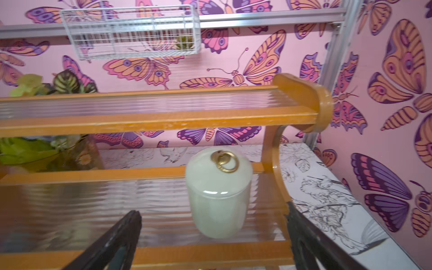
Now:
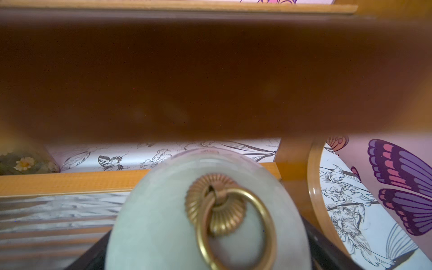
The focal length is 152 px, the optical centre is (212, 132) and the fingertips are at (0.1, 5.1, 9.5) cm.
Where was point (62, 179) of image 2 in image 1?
[128, 171]
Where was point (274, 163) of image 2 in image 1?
[260, 163]
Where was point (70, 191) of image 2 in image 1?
[134, 178]
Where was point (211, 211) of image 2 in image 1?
[219, 158]
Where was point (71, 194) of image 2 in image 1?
[135, 180]
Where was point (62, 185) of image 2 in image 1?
[130, 175]
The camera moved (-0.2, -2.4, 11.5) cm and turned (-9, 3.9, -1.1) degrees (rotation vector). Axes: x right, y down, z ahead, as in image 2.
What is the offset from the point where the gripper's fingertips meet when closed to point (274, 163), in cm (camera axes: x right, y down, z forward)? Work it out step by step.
Match in image 1: (260, 163)
Lens distortion: small
Without the rotation = (260, 163) rotated by (9, -3.9, 1.1) degrees = (248, 139)
Shift in x = 248 − 274 = -26 px
Pixels from centre = 248 − 212 = 36 px
Depth = (focal length × move right − pixels from centre × move ahead) / shift = (152 × (-0.2) − 36 × 11.5) / (-26) = (-30.4 − 414) / (-26) = -444.4 / (-26) = 17.1 cm
Right of the camera ≈ 7.0 cm
Down from the camera ≈ 3.3 cm
Offset = (right, down, depth) − fingertips = (7.0, 3.3, 17.1) − (0.1, 5.1, 9.5) = (6.9, -1.8, 7.6) cm
Between the fingers? no
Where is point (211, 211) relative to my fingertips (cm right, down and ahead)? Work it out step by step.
Match in image 1: (219, 158)
Lens distortion: small
Without the rotation = (219, 158) rotated by (9, -3.9, 1.1) degrees = (208, 134)
Shift in y = 134 − 211 = -77 px
Pixels from centre = 134 − 132 = 2 px
Depth = (focal length × move down − pixels from centre × move ahead) / shift = (152 × (-2.4) − 2 × 11.5) / (-77) = (-364.8 − 23) / (-77) = -387.8 / (-77) = 5.0 cm
Right of the camera ≈ 0.0 cm
Down from the camera ≈ 2.4 cm
Offset = (right, down, depth) − fingertips = (0.0, 2.4, 5.0) − (0.1, 5.1, 9.5) = (-0.1, -2.7, -4.5) cm
Between the fingers? no
